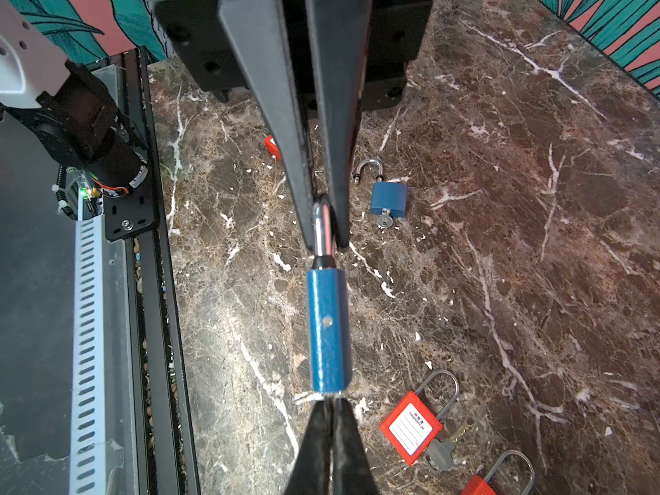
Tell me how far into the scene pixel (366,293) sits, measured from the camera.
Approx. 32.8 cm

I'd like the distance from the camera to pixel (477,247).
Approx. 33.7 cm

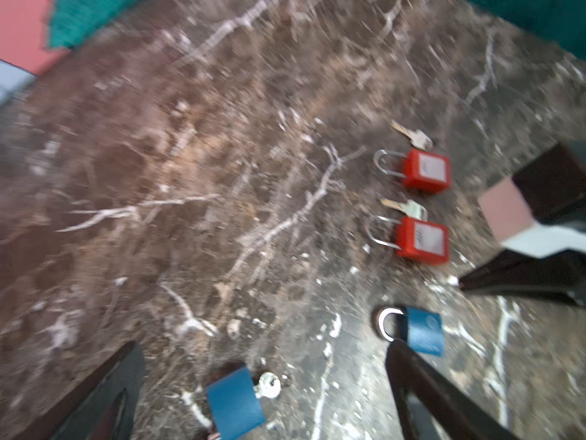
Tell me how far into the scene pixel (359,317) sits, measured from the camera.
Approx. 26.6 cm

I'd like the distance from the camera to pixel (276,318).
Approx. 24.9 cm

